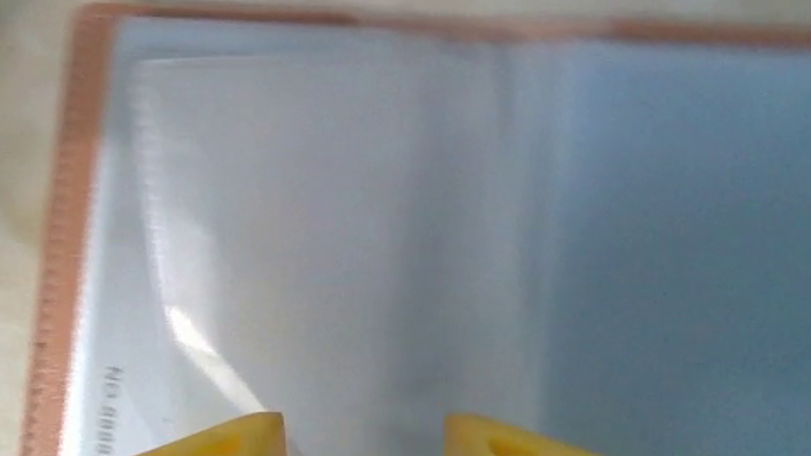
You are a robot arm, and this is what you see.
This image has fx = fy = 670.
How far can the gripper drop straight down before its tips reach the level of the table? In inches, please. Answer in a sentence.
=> I'd estimate 1 inch.
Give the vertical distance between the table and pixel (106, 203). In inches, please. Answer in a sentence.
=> Its height is 0 inches.
